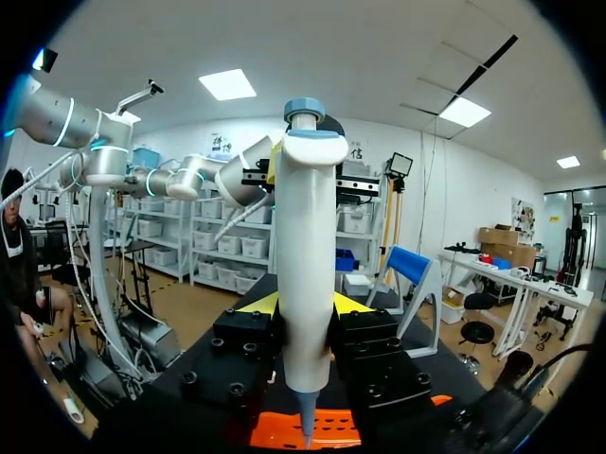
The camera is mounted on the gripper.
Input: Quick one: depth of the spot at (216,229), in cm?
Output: 276.7 centimetres
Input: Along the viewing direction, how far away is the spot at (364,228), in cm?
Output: 212.7 centimetres
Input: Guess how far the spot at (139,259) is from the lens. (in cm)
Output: 252.9 centimetres
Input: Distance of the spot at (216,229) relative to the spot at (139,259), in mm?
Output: 1678 millimetres
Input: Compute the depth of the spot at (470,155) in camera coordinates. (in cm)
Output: 251.3 centimetres
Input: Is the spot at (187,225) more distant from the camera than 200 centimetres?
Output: Yes
